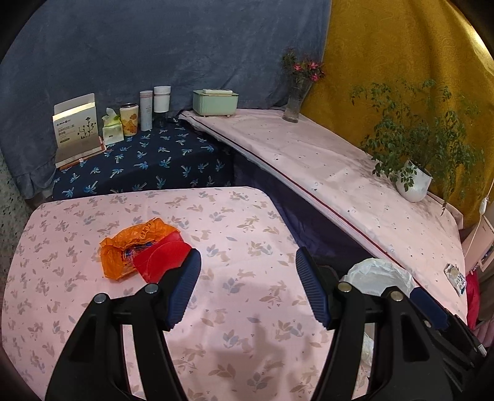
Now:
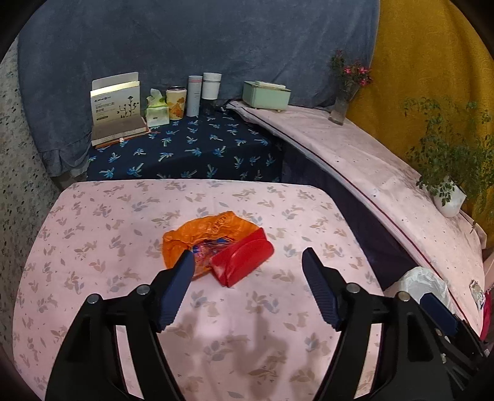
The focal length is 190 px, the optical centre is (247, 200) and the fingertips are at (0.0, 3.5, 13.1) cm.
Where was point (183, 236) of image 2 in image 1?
[118, 242]
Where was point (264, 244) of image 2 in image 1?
[180, 246]
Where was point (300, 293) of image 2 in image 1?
[219, 290]
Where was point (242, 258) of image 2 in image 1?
[158, 259]
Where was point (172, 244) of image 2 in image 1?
[106, 249]
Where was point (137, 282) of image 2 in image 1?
[85, 282]
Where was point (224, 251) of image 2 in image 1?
[145, 253]
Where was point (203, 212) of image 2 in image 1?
[137, 221]
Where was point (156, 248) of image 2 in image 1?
[99, 254]
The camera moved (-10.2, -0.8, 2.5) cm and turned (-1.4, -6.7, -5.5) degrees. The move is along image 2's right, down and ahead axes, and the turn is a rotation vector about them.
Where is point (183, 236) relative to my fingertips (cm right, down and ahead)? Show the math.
Match in image 1: (118, 242)
Lens distortion: too large to triangulate
Depth by eye ≈ 26.9 cm
Right of the camera ≈ -9.5 cm
Down from the camera ≈ 5.3 cm
From the fingertips = (right, down, depth) − fingertips = (-9.5, 5.3, 26.9) − (0.0, 3.5, 13.1) = (-9.5, 1.8, 13.8) cm
Between the fingers? no
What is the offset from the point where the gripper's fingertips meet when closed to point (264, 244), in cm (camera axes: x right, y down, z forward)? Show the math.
Match in image 1: (180, 246)
Lens distortion: too large to triangulate
Depth by eye ≈ 26.7 cm
Right of the camera ≈ 2.5 cm
Down from the camera ≈ 6.4 cm
From the fingertips = (right, down, depth) − fingertips = (2.5, 6.4, 26.7) − (0.0, 3.5, 13.1) = (2.5, 2.9, 13.6) cm
Between the fingers? no
